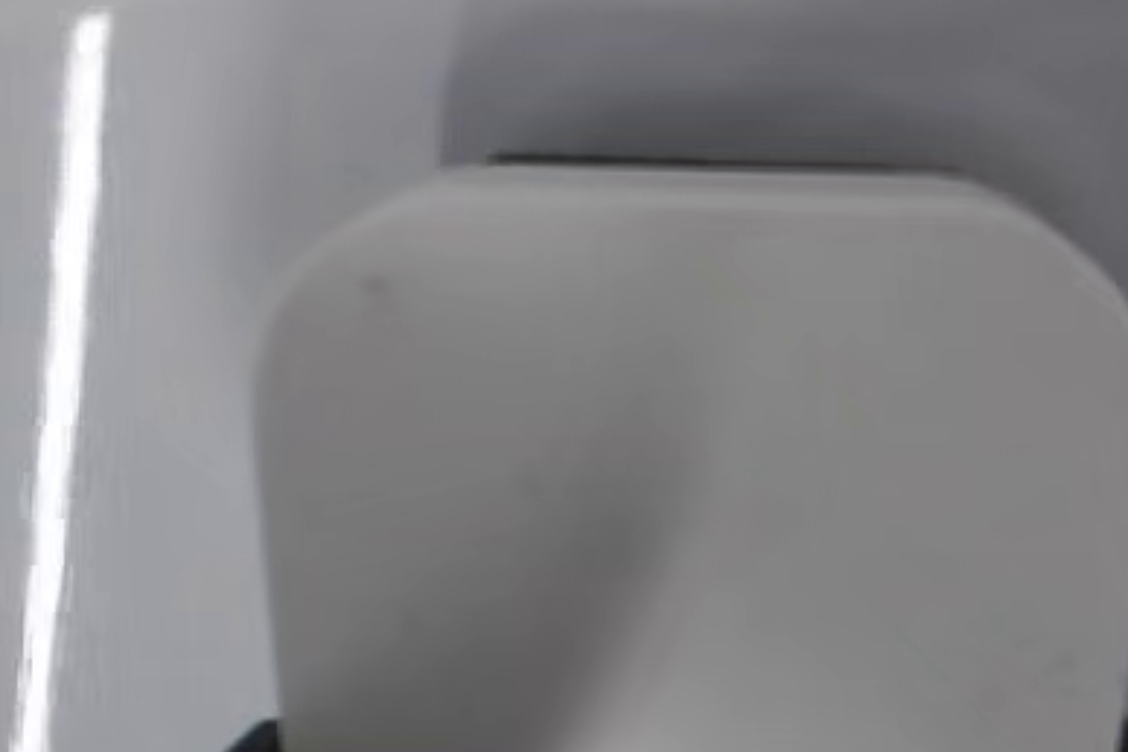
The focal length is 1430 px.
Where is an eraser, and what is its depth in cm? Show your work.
Location: (698, 625)
Edges: (281, 714), (1120, 714)
Size in the image = 1120 − 281 = 839 px
Actual size ≈ 6.1 cm
Distance from the camera = focal length × actual size ÷ size in the image = 1430 × 6.1 ÷ 839 = 10.4 cm
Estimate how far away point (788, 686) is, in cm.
10.3
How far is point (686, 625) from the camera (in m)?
0.10
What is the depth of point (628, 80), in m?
0.14
